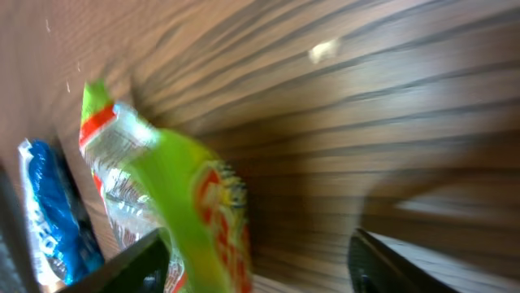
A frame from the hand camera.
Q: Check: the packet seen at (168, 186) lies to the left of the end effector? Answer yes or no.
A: yes
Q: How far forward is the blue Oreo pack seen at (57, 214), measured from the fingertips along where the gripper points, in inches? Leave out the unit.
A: 6.0
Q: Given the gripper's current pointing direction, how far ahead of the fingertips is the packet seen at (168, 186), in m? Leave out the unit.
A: 0.008
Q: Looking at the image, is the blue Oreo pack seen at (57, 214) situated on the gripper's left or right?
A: left
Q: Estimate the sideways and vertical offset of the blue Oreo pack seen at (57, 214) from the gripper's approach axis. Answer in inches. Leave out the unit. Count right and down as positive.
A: [-8.6, 4.5]
